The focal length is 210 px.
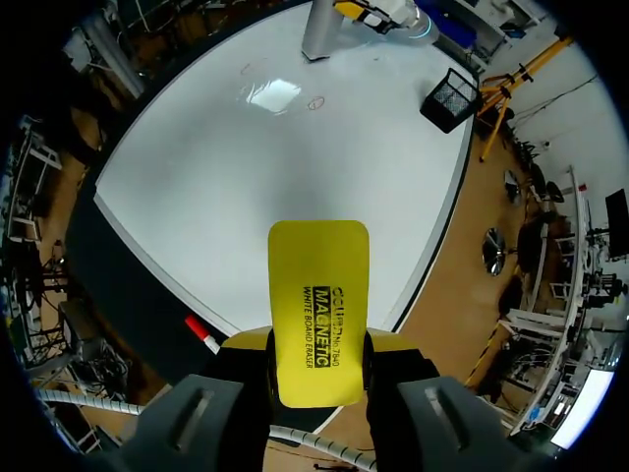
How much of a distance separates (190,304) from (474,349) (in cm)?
185.3

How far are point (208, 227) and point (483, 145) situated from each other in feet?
7.052

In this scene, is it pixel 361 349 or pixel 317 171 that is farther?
pixel 317 171

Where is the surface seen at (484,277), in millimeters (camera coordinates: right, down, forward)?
(1244, 281, 1192)

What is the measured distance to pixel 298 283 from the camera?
0.100m

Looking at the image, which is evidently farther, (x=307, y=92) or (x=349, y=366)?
(x=307, y=92)

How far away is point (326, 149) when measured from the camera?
0.271 meters

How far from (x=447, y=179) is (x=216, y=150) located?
37.1cm

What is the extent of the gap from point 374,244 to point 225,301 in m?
0.209

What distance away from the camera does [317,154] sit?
0.268m

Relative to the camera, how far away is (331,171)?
269 mm

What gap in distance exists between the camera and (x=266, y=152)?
260 millimetres

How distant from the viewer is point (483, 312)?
1172mm

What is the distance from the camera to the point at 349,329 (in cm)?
10.4

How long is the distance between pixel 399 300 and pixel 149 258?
14.44 inches

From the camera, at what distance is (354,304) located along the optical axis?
0.104 m

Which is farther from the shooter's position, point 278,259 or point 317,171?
point 317,171

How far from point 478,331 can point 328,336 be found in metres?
1.755

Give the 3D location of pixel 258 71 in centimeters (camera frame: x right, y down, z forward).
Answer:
(-11.1, -30.7, 27.0)

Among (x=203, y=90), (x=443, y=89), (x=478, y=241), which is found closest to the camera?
(x=443, y=89)

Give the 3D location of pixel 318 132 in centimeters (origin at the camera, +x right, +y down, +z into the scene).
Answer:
(-0.2, -15.7, 27.2)

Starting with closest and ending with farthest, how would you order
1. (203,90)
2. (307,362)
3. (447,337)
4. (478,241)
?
(307,362), (203,90), (447,337), (478,241)

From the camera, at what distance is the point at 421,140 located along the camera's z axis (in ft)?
0.967
